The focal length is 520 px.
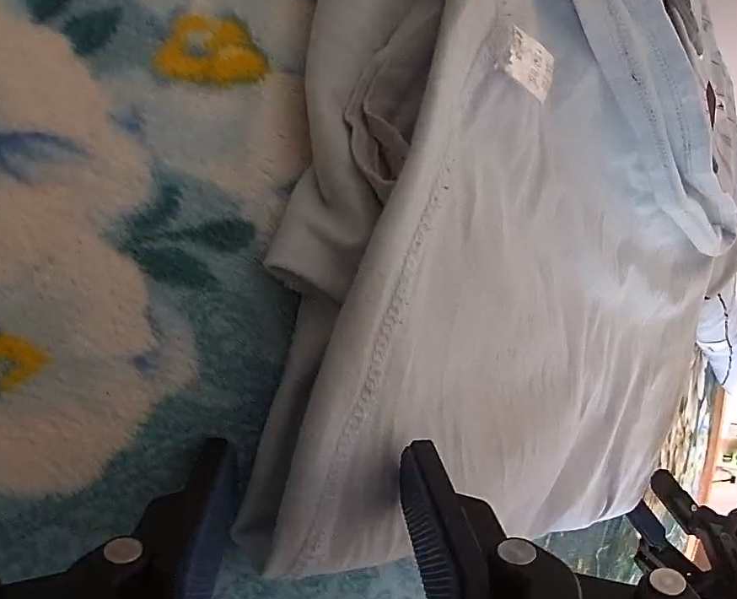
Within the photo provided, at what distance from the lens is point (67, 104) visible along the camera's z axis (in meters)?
0.088

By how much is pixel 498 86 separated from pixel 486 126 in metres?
0.015

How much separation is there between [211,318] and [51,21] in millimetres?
77

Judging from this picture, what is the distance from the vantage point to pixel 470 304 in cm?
14.9

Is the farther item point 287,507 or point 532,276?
point 532,276

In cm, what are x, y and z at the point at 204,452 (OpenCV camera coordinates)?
(-3.4, 3.3, 10.3)

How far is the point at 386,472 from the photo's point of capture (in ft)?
0.424

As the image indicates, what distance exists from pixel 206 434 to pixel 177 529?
34mm

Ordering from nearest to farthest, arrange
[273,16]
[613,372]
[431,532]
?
[431,532] → [273,16] → [613,372]

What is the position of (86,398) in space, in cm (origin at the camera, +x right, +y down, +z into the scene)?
(-5.7, 2.0, 9.3)

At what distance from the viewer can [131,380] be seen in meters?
0.099

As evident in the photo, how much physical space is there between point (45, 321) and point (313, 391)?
0.060 m

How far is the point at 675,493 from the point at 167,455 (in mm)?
345

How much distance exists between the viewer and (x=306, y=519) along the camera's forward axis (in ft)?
0.365

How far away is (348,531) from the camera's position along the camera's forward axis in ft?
0.401

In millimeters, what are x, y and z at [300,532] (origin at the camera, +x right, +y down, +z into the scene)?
(-15, 54, 111)

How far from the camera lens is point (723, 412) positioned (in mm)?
855

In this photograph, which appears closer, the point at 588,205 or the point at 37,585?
the point at 37,585

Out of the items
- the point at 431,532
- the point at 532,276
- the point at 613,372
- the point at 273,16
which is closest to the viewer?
the point at 431,532

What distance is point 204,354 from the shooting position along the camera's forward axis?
112 mm

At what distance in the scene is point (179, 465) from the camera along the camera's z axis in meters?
0.107

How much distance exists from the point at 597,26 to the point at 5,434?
225 mm

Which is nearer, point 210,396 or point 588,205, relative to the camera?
point 210,396
